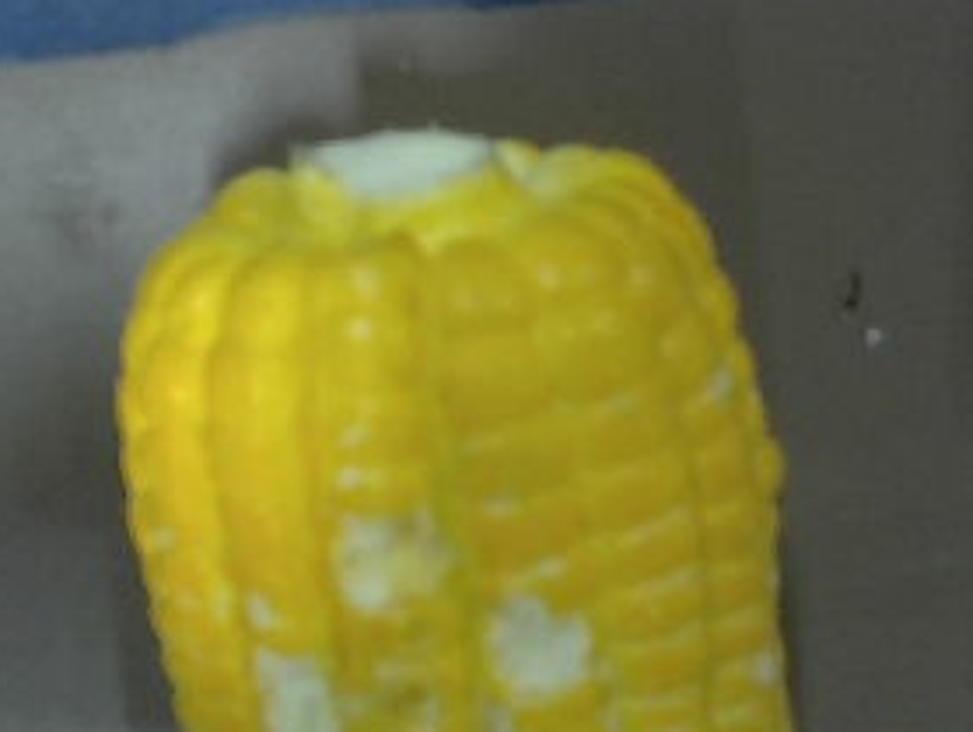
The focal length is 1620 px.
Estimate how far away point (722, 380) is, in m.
0.12
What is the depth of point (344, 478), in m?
0.11
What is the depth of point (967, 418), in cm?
16.2
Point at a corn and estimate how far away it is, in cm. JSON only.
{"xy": [453, 467], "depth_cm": 11.2}
